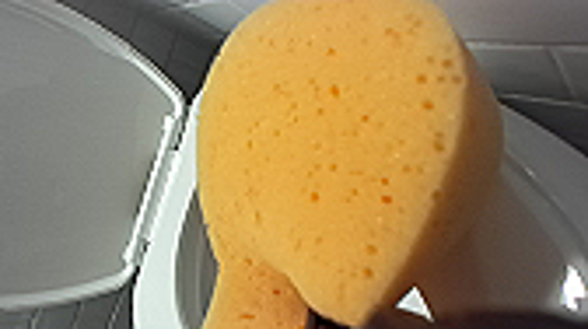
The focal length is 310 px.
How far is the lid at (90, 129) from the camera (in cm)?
39.3
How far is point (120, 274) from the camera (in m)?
0.41
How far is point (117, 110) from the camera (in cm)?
39.8
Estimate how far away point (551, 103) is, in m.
0.21
